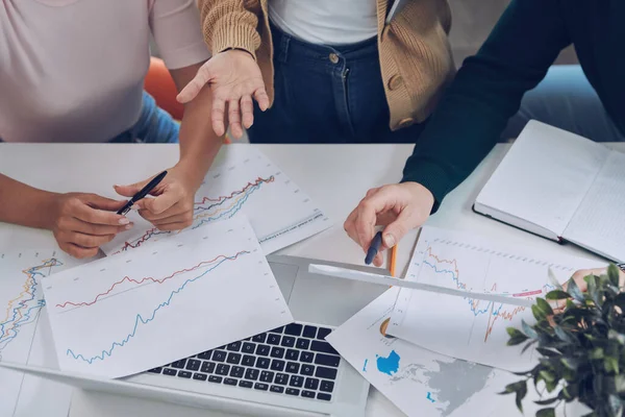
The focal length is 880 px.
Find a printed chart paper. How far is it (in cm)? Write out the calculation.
Location: (165, 300)
Edge pixels: (52, 332), (271, 273)
Size in pixels = √((271 - 52)² + (332 - 273)²) = 227 px
Actual size ≈ 27.8 cm
Distance from the camera = focal length · actual size / size in pixels = 880 · 27.8 / 227 = 107.8 cm
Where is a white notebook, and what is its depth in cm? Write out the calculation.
Location: (560, 190)
Edge pixels: (499, 165), (624, 217)
Size in pixels = √((624 - 499)² + (217 - 165)²) = 135 px
Actual size ≈ 17.5 cm
Distance from the camera = focal length · actual size / size in pixels = 880 · 17.5 / 135 = 114.1 cm
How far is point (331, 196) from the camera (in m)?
1.18
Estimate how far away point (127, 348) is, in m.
1.04
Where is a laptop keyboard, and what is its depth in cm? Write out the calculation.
Location: (269, 363)
Edge pixels: (148, 371), (340, 361)
Size in pixels = √((340 - 148)² + (371 - 361)²) = 192 px
Actual size ≈ 22.3 cm
Distance from the camera = focal length · actual size / size in pixels = 880 · 22.3 / 192 = 102.2 cm
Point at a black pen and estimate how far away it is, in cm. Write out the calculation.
Location: (142, 193)
Edge pixels: (118, 214), (166, 171)
Size in pixels = √((166 - 118)² + (214 - 171)²) = 64 px
Actual size ≈ 8.2 cm
Distance from the camera = focal length · actual size / size in pixels = 880 · 8.2 / 64 = 112.7 cm
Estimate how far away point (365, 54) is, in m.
1.28
